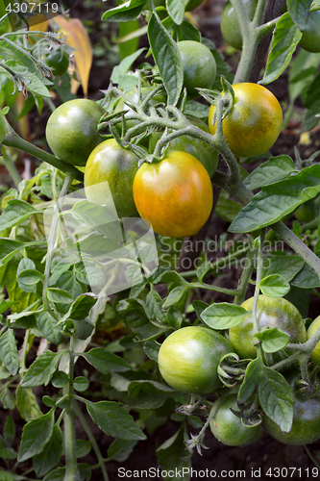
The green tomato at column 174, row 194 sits 39.4 cm from the camera.
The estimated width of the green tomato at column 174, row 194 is 5.2 cm.
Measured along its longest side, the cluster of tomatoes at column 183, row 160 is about 15.3 cm.
